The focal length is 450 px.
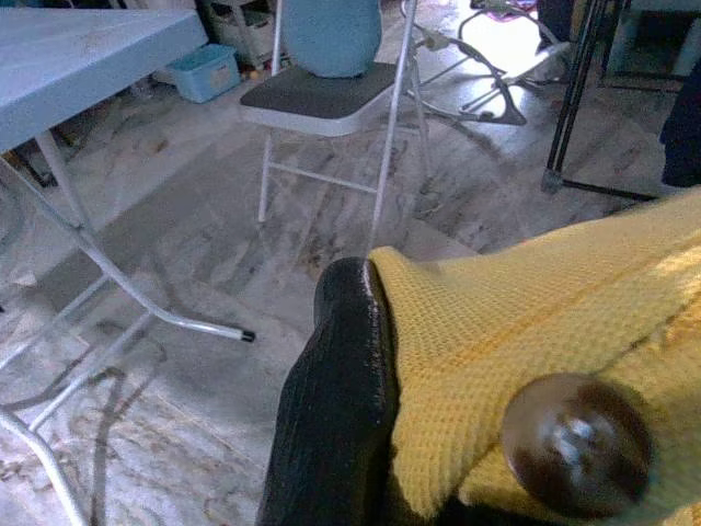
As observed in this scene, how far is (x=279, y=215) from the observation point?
4.591 feet

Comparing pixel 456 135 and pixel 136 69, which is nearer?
pixel 136 69

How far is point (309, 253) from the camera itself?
4.129 ft

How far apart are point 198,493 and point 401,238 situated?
0.778 m

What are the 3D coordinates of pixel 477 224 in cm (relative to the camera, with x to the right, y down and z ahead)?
(34.4, -10.1, 125.9)

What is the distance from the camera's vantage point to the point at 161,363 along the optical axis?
1077 millimetres

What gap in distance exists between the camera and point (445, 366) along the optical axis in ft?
0.197

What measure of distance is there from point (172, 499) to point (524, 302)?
98.5cm

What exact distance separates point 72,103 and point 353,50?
72.7cm

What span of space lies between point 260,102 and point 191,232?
51.9 cm

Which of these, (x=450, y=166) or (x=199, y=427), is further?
(x=450, y=166)

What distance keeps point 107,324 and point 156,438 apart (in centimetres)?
39.7

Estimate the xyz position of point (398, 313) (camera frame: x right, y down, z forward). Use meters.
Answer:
(0.007, 0.009, 0.072)

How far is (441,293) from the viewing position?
73 millimetres

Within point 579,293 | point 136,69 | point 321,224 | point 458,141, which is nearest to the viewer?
point 579,293

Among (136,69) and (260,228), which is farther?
(260,228)

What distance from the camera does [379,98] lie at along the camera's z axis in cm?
103.9

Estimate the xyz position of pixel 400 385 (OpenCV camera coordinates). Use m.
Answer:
(0.006, 0.017, 0.062)

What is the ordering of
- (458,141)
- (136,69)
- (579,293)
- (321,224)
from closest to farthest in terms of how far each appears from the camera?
(579,293), (136,69), (321,224), (458,141)

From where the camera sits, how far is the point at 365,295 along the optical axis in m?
0.076

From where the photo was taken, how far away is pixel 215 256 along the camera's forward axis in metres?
1.311

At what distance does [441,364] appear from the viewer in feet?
0.199

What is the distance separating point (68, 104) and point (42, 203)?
0.452 metres
